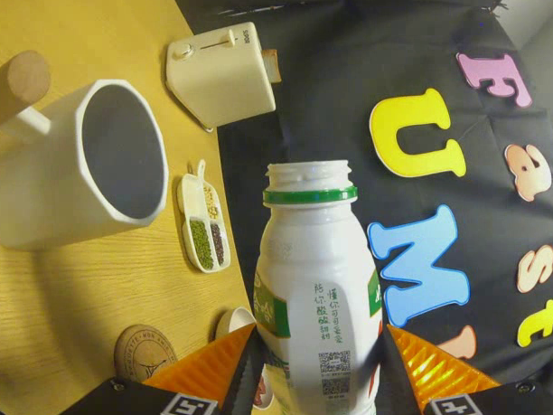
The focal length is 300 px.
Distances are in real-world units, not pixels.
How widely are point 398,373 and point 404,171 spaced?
890mm

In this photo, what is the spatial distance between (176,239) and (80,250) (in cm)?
20.1

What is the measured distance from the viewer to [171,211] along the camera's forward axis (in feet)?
1.33

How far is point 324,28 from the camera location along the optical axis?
99.0 cm

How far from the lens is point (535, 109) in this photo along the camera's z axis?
90.8cm

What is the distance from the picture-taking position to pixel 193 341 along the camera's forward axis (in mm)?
325

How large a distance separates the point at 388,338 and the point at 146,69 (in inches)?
20.07

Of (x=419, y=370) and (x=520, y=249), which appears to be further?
(x=520, y=249)

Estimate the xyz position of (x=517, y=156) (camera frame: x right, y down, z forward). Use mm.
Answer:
(928, -240, 865)

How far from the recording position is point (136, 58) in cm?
36.6

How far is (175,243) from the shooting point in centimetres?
39.2

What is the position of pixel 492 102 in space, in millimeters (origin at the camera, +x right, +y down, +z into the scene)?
(872, -520, 922)

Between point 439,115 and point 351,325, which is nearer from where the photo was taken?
point 351,325

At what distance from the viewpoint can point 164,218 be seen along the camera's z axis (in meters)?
0.38

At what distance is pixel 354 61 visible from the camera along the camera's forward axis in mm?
962

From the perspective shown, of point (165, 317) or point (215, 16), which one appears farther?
point (215, 16)

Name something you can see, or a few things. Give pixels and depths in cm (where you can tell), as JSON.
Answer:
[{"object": "round coaster", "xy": [145, 353], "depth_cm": 21.1}, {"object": "wooden desk", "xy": [39, 310]}, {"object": "white bottle", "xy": [319, 301], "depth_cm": 10.2}, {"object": "white cup", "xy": [70, 165]}, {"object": "cream toaster", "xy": [220, 74], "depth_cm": 46.8}]

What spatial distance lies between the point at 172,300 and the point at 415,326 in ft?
2.52
